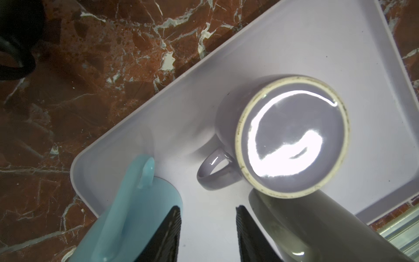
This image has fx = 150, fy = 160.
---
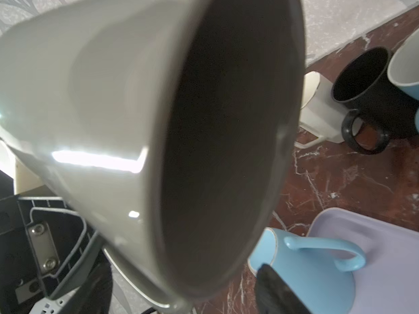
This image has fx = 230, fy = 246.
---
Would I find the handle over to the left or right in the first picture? left
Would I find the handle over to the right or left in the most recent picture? right
